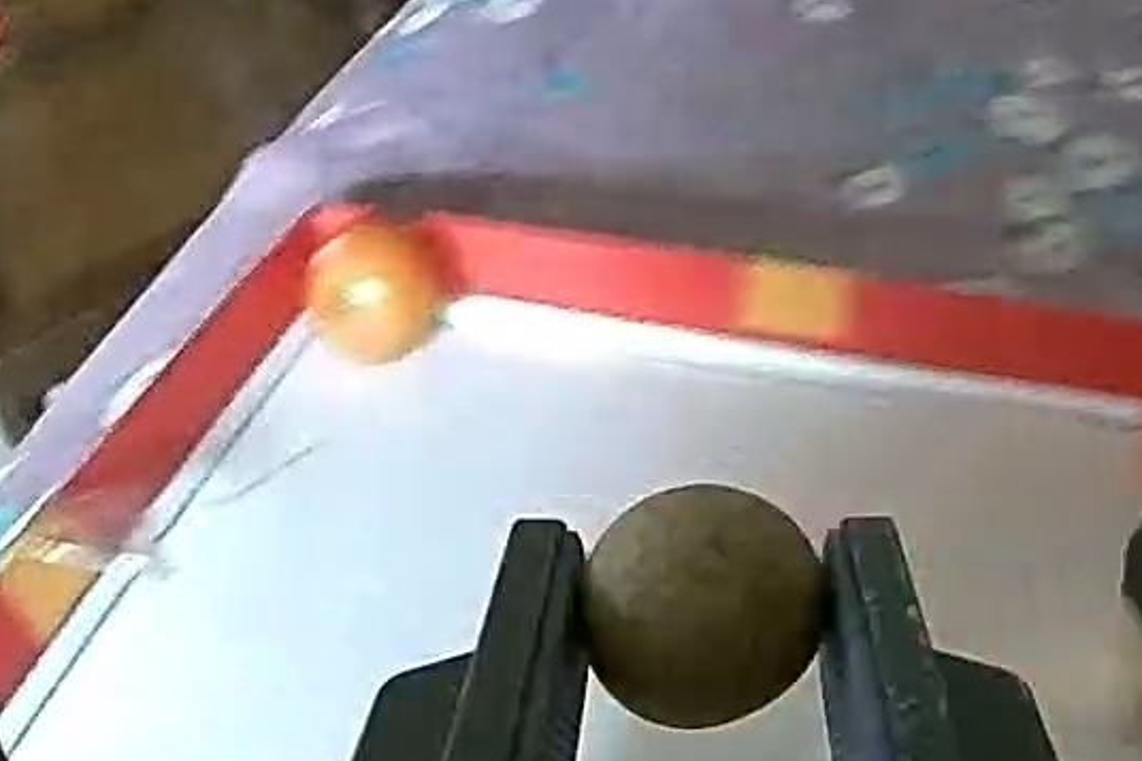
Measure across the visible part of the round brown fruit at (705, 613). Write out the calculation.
Real size ≈ 2.2 cm
Edges: (705, 484), (705, 730)
Size in pixels = 730 - 484 = 246 px
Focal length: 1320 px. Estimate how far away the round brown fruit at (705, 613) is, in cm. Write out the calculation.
Distance = focal length · real size / size in pixels = 1320 · 2.2 / 246 = 11.8 cm
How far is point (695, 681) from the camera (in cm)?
10.9
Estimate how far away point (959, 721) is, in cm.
8.9
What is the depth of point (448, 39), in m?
0.43
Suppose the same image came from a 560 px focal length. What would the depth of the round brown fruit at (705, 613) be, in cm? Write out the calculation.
Distance = focal length · real size / size in pixels = 560 · 2.2 / 246 = 5.0 cm
